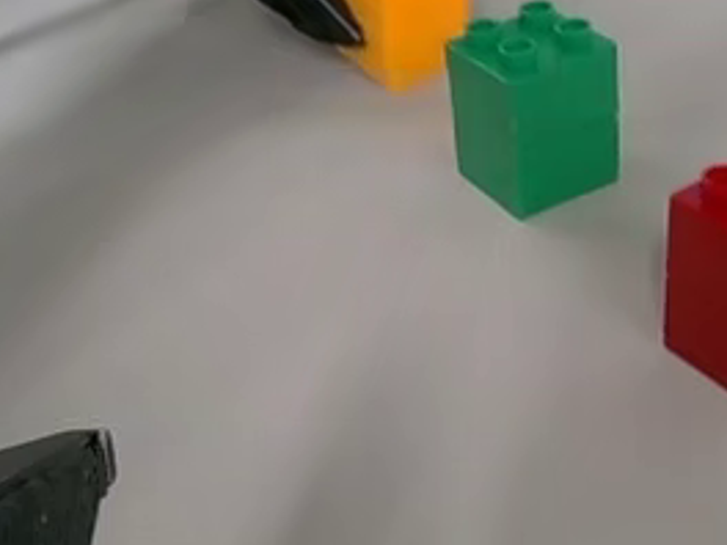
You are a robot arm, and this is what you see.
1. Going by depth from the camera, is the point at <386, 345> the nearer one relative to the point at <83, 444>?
no
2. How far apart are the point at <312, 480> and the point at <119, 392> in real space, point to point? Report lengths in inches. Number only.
2.2
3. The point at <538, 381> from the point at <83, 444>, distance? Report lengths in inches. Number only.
5.4
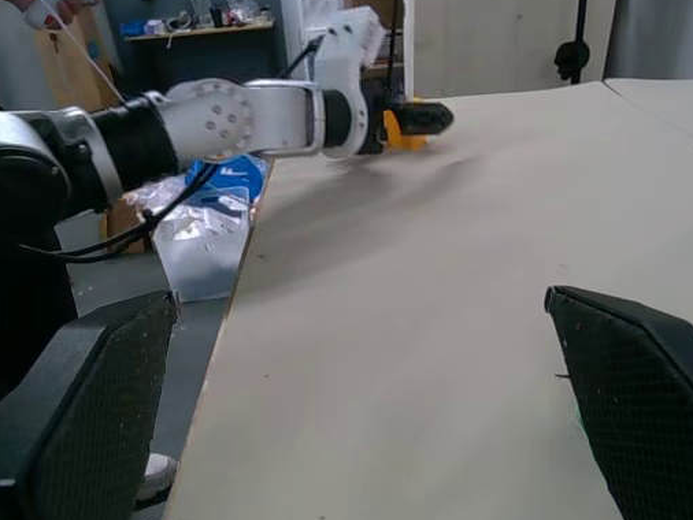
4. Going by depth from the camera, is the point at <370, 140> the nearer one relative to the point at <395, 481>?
no
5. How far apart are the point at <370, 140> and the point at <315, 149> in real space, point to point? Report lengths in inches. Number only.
2.6
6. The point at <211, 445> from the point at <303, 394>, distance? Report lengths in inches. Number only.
1.8
